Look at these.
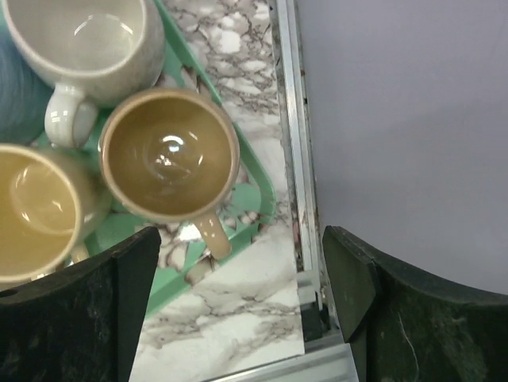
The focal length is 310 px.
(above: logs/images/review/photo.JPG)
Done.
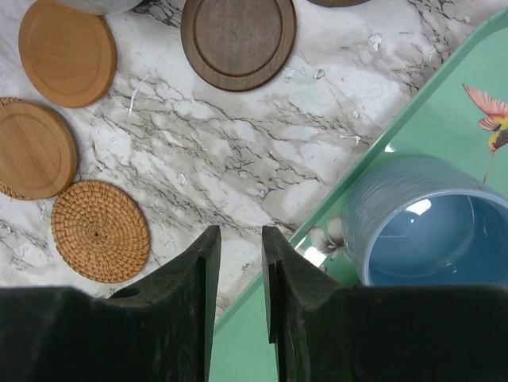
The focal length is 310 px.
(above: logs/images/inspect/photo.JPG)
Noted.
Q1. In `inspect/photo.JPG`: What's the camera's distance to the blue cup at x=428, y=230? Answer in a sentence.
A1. The distance from the camera to the blue cup at x=428, y=230 comes out to 24.4 cm.

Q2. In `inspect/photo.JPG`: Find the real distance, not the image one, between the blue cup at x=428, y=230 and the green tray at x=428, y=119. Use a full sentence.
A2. The blue cup at x=428, y=230 and the green tray at x=428, y=119 are 8.6 cm apart.

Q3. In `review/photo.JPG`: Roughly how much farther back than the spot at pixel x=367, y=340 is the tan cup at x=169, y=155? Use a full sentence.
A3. The tan cup at x=169, y=155 is more remote from the camera than the spot at pixel x=367, y=340 by 18.3 cm.

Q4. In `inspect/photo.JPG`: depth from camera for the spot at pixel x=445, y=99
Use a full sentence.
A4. In camera coordinates, the spot at pixel x=445, y=99 has a depth of 22.4 cm.

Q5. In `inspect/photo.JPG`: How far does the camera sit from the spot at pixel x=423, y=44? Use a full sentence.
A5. The spot at pixel x=423, y=44 has a depth from the camera of 22.1 cm.

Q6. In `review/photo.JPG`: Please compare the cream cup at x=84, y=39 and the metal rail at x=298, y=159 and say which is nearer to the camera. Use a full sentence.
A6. Of the cream cup at x=84, y=39 and the metal rail at x=298, y=159, the one in front from the camera's view is the cream cup.

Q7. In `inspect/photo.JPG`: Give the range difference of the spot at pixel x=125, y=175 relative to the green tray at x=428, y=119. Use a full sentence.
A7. Relative to the camera, the spot at pixel x=125, y=175 is deeper than the green tray at x=428, y=119 by 6.1 cm.

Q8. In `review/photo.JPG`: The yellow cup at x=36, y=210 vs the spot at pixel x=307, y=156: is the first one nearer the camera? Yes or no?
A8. Yes.

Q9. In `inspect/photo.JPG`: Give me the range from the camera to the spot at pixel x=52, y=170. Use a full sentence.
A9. In camera coordinates, the spot at pixel x=52, y=170 has a depth of 28.7 cm.

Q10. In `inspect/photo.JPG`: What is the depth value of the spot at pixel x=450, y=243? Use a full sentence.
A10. The image puts the spot at pixel x=450, y=243 at a depth of 24.1 cm.

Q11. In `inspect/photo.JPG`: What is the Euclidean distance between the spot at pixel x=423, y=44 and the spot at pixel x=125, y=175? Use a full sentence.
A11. A straight line from the spot at pixel x=423, y=44 to the spot at pixel x=125, y=175 would be 26.7 cm long.

